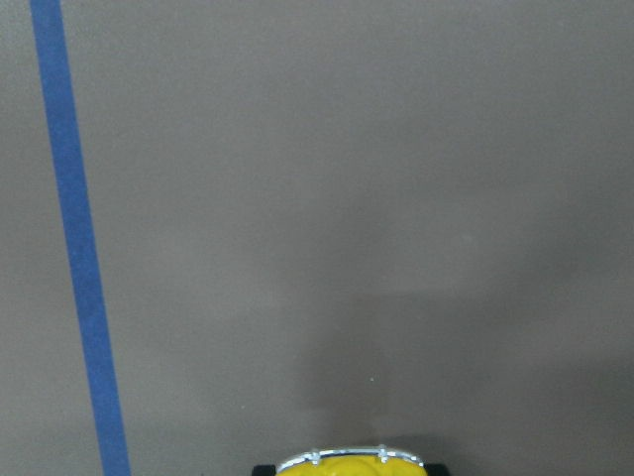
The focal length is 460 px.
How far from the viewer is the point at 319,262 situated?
16.8 cm

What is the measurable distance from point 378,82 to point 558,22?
6.6 centimetres

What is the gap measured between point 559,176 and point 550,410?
89 millimetres

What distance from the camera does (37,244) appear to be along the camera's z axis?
165mm

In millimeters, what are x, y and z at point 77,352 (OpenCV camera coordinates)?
(-88, 42, 170)

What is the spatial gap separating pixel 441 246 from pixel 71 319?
0.453 ft

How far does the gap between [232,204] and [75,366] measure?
0.08m

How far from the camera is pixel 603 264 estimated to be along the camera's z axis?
0.17 metres

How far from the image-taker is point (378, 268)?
0.555 ft

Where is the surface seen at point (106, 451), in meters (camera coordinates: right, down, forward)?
(-0.080, 0.080, 0.174)

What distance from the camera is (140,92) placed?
0.16m

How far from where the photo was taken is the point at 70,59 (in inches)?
6.24

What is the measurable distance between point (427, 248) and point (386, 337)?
36 mm

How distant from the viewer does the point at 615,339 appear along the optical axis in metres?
0.17

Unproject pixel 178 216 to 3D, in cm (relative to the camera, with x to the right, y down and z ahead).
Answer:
(-5.0, -0.8, 16.6)

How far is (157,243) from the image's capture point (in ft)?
0.55

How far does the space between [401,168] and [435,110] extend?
0.02 meters

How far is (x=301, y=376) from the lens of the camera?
173 mm
